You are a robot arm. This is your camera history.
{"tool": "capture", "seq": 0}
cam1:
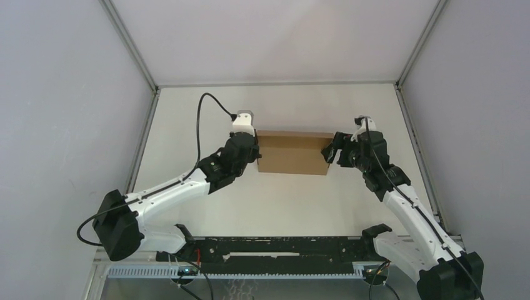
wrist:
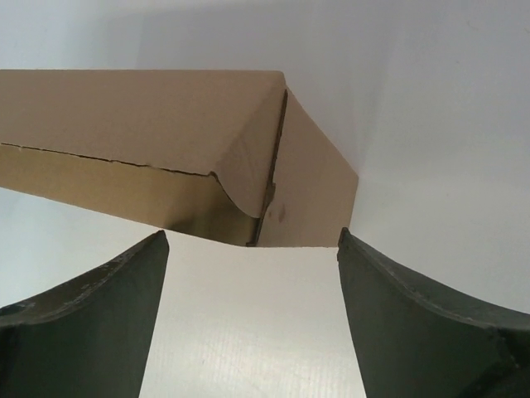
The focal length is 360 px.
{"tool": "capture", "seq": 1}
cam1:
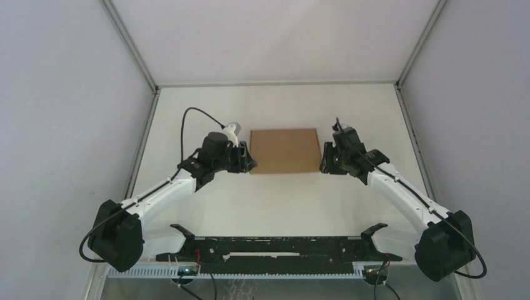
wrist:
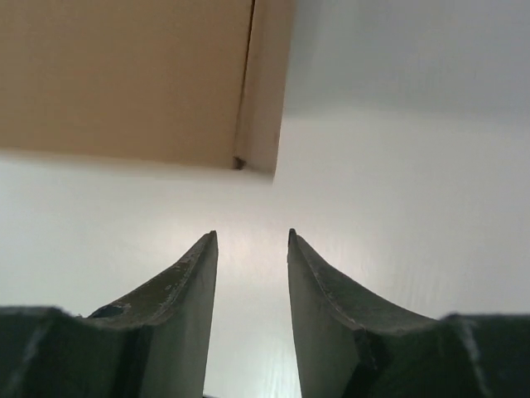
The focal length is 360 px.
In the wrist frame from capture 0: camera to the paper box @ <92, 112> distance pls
15.7 cm.

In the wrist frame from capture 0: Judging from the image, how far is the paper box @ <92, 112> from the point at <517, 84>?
27.6 cm.

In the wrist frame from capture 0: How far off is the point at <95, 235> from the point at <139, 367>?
33.0 cm.

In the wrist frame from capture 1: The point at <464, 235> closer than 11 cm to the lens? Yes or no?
No.

